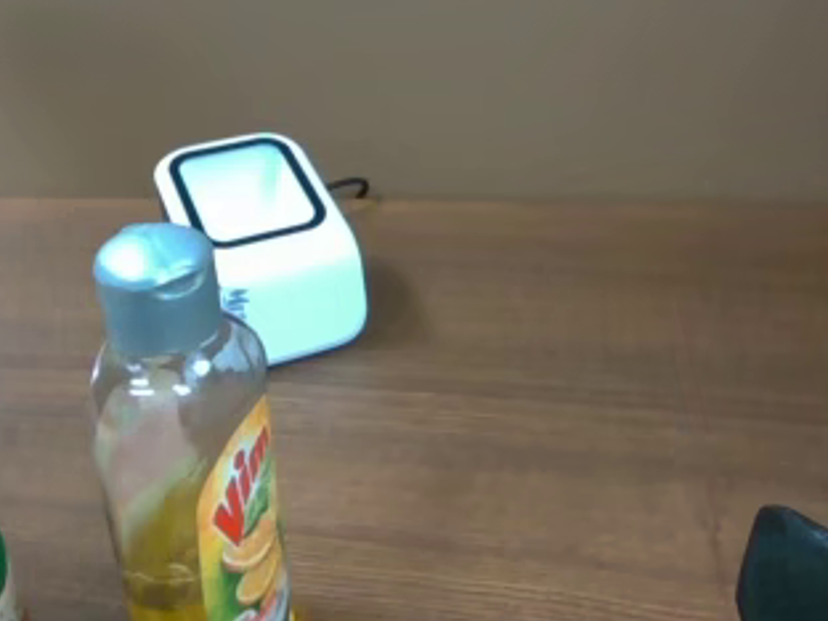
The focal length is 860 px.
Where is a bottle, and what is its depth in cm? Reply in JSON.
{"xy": [184, 447], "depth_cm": 22.8}
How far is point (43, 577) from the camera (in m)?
0.338
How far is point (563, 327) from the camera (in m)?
0.469
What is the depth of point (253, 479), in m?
0.241
